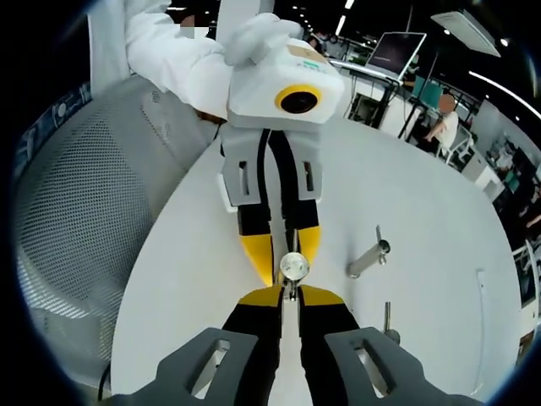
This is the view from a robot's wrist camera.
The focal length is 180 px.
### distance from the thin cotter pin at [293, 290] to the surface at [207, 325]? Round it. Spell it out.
Nine centimetres

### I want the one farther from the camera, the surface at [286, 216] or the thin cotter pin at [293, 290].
The surface at [286, 216]

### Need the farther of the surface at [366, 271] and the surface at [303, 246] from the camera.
The surface at [366, 271]

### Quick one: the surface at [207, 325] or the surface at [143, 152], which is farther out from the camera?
The surface at [143, 152]

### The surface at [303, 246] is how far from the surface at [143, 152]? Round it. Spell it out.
Twenty-three centimetres

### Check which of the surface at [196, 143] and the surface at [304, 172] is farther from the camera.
The surface at [196, 143]

